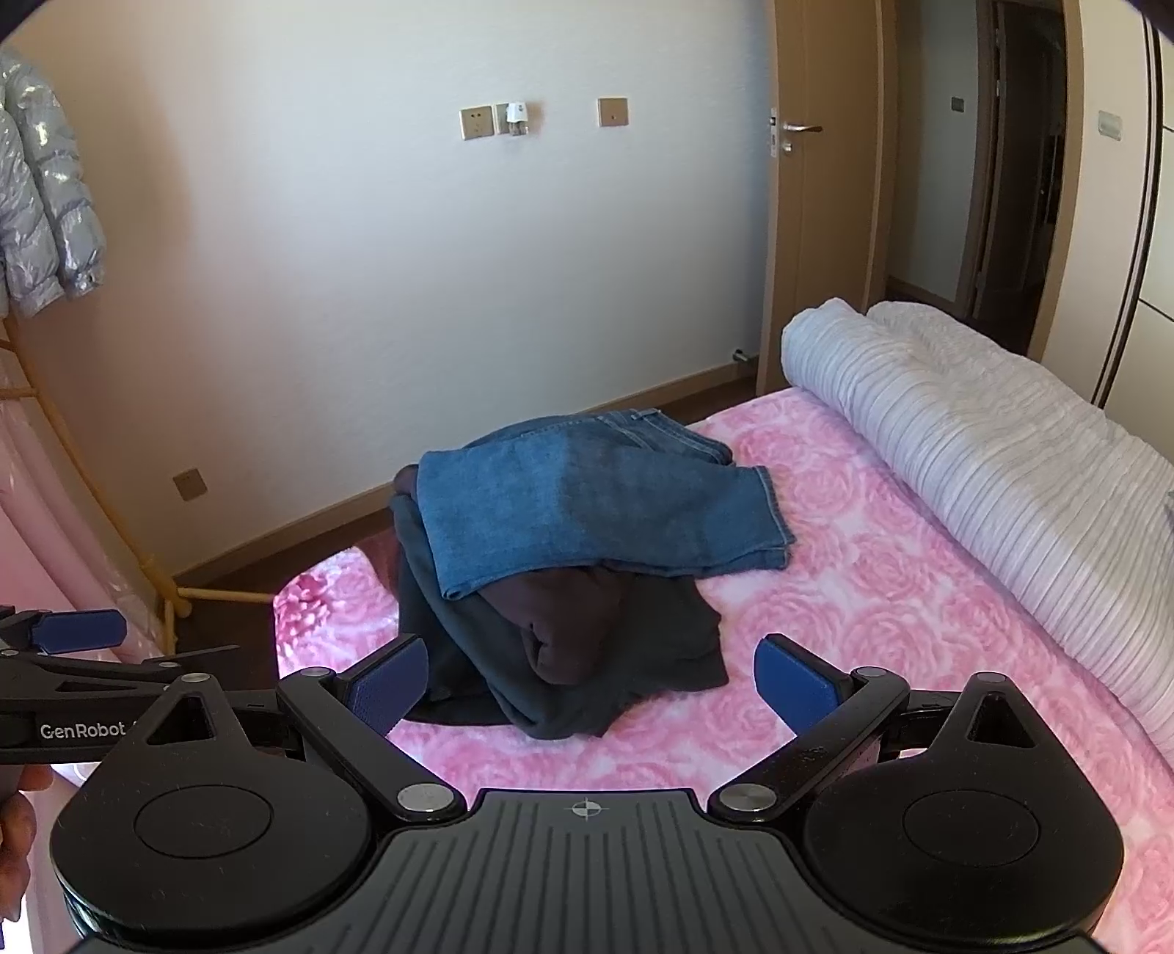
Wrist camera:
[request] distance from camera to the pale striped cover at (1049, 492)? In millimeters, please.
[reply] approximately 438 millimeters
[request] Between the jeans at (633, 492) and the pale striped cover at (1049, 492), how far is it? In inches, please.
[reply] approximately 18.9 inches
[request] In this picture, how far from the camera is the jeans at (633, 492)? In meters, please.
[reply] approximately 0.607 meters
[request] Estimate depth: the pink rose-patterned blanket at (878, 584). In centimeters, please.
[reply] approximately 52.4 centimeters
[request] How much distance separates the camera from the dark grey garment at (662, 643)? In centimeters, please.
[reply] approximately 50.0 centimeters
